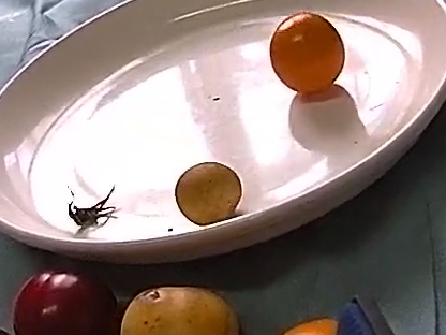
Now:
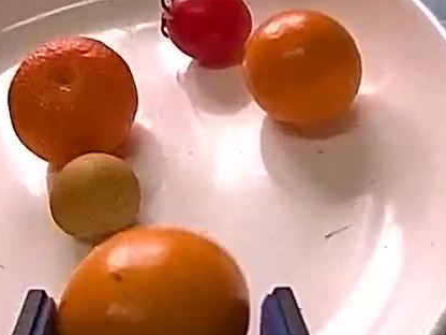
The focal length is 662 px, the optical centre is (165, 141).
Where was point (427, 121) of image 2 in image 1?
[425, 40]
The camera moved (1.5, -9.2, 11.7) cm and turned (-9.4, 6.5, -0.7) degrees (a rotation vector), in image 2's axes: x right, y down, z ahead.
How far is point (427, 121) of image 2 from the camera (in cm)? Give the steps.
Match in image 1: (425, 40)
Lens distortion: too large to triangulate
Depth by eye ≈ 18.7 cm
